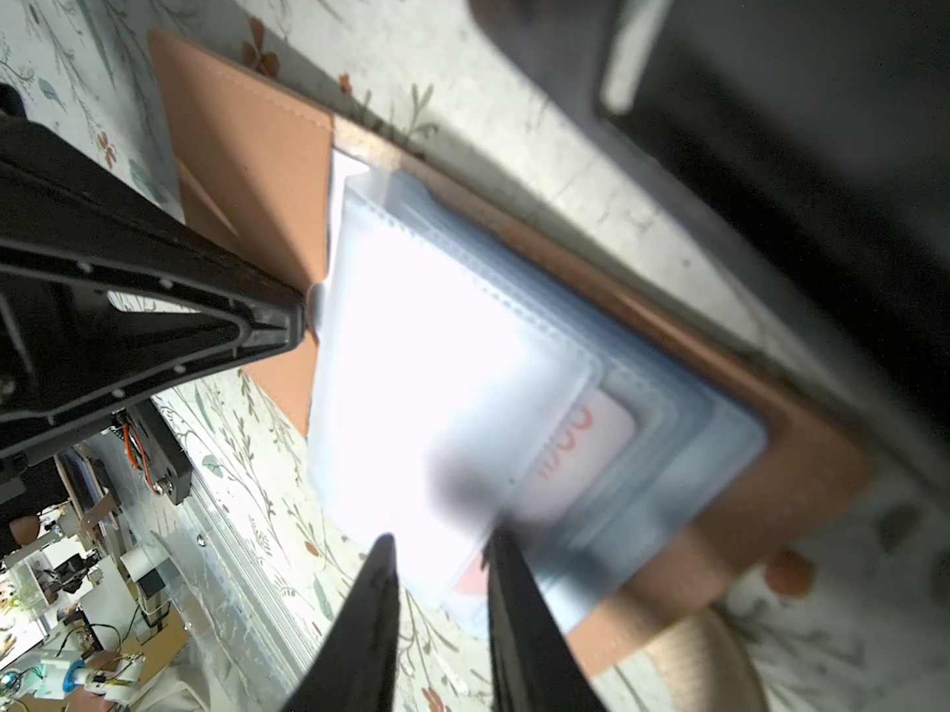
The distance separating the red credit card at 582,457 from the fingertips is 4 cm.
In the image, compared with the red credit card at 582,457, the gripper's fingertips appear lower.
